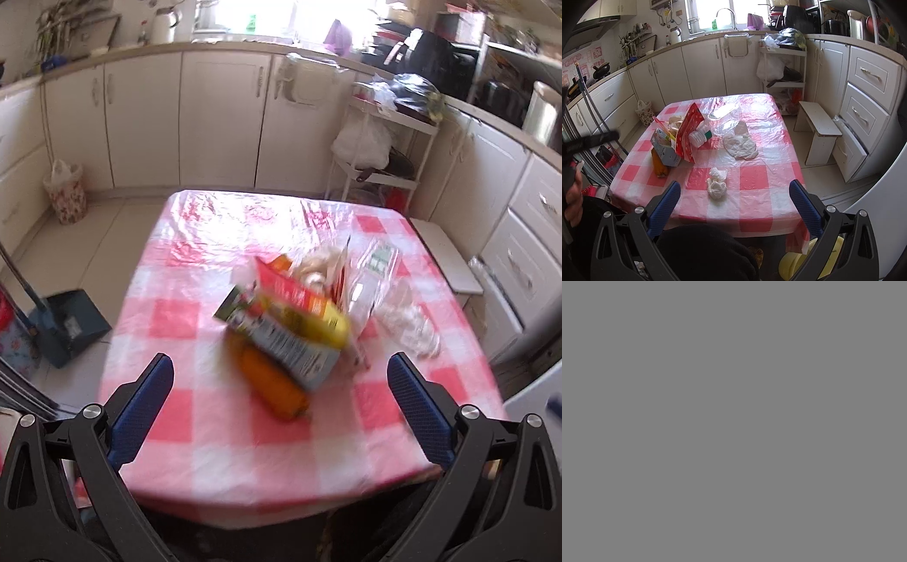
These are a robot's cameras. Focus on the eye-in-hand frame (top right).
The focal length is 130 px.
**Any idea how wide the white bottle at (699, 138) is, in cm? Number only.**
4

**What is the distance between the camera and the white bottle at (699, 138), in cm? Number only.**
30

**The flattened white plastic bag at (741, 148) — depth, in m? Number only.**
0.30

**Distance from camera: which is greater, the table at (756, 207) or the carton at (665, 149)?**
carton

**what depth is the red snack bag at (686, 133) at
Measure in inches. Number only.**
12

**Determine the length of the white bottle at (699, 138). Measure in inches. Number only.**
2

